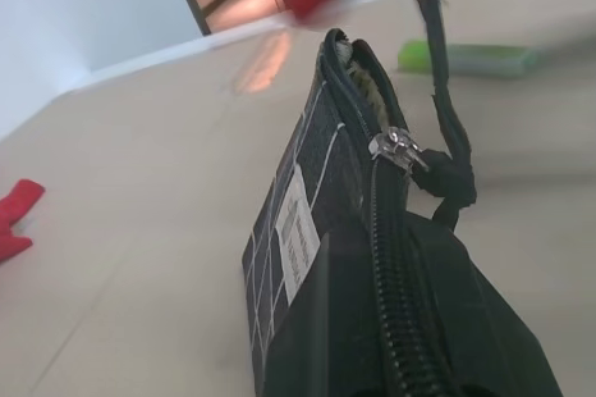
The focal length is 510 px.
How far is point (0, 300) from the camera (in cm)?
35.6
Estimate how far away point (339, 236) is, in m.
0.08
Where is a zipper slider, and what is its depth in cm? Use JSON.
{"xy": [394, 144], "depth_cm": 10.0}
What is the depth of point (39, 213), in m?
0.46
